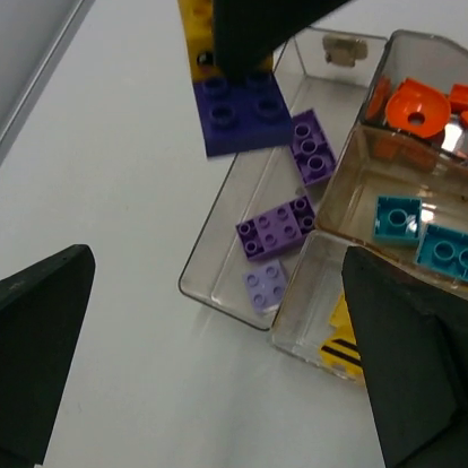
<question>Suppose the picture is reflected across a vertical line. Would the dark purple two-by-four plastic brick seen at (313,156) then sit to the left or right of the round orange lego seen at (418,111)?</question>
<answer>right</answer>
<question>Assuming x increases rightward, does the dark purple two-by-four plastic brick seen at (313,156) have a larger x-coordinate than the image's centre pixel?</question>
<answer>yes</answer>
